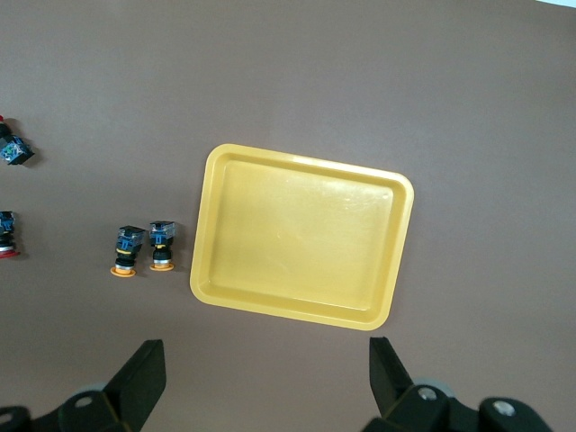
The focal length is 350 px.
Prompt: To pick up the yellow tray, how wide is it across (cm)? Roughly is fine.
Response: It's about 33 cm across.

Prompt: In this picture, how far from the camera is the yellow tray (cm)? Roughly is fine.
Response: It's about 59 cm away.

